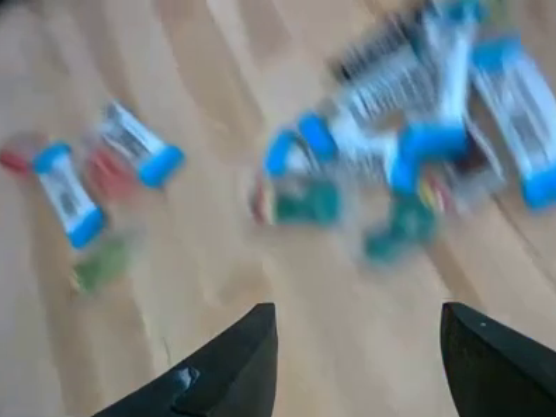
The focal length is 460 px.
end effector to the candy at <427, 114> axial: 16.1 centimetres
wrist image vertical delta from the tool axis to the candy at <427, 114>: Up: 3.7 centimetres
